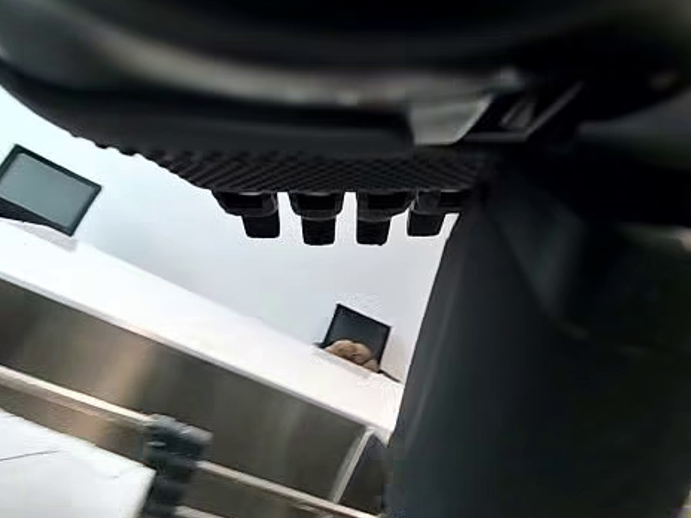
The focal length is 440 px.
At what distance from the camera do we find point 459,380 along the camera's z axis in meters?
0.062

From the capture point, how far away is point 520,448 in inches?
2.11

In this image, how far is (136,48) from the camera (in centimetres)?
4.6

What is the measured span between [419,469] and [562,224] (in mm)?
44

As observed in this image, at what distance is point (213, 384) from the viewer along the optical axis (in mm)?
406

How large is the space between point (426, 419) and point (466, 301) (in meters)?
0.021

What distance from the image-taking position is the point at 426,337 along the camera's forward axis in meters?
0.078

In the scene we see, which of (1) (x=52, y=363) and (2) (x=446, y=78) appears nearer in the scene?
(2) (x=446, y=78)

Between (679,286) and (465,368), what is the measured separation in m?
0.026

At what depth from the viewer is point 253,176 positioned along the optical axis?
71 mm

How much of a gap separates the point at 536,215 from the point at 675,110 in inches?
0.65

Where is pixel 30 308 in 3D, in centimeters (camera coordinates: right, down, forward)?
(-26.7, 4.2, 36.6)

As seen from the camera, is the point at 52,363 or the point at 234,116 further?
the point at 52,363

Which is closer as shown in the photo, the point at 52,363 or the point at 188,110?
the point at 188,110

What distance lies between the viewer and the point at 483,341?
5.8 centimetres

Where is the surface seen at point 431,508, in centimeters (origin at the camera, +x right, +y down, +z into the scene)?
(1.4, 3.9, 6.6)

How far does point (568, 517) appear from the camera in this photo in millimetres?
51

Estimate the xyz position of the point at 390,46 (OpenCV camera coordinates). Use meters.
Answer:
(0.004, -0.020, 0.046)

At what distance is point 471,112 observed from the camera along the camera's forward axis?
53 mm

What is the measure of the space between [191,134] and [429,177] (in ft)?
0.108

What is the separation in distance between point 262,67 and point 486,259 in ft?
0.115
